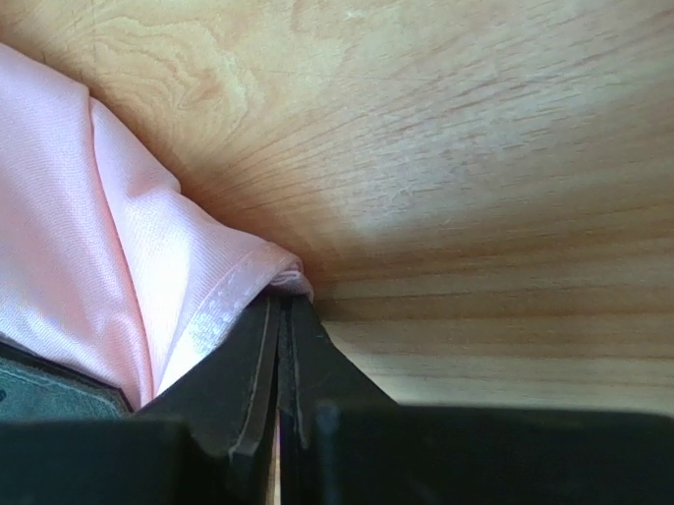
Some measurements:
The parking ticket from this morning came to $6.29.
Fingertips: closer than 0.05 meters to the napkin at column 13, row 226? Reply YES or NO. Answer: NO.
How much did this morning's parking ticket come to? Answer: $6.29
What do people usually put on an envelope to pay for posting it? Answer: A postage stamp
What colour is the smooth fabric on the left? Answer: Light pink
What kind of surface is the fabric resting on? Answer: The fabric is resting on a wooden surface.
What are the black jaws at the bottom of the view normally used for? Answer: They are used for gripping and picking up objects.
